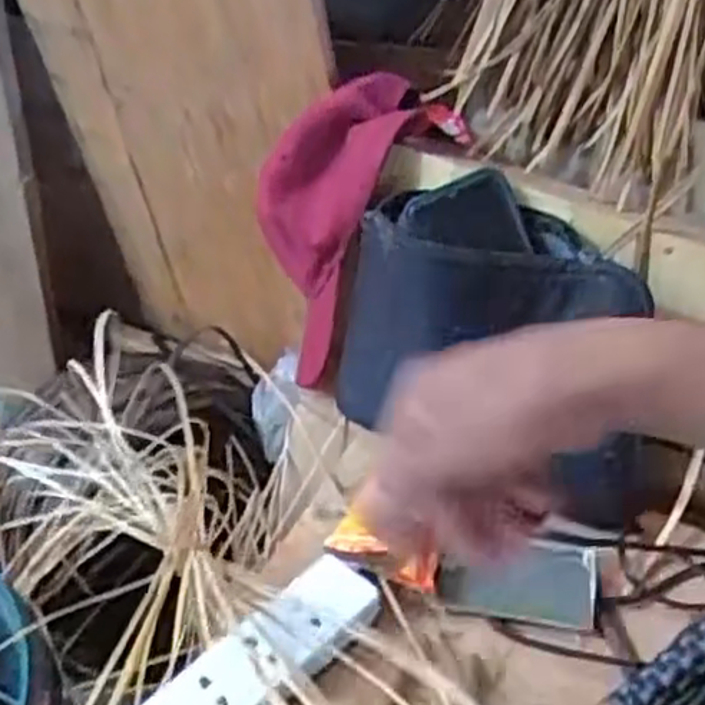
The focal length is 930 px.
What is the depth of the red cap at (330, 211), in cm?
72.4
